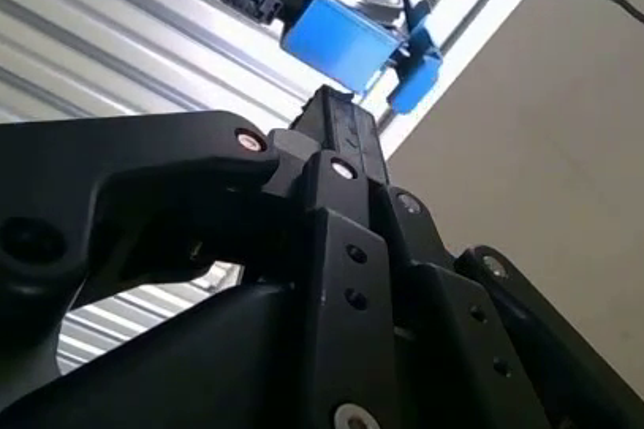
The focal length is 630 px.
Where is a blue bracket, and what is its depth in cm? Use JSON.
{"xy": [333, 40], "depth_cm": 16.5}
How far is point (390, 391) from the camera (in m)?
0.073
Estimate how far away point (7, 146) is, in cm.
8.2
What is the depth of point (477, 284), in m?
0.104
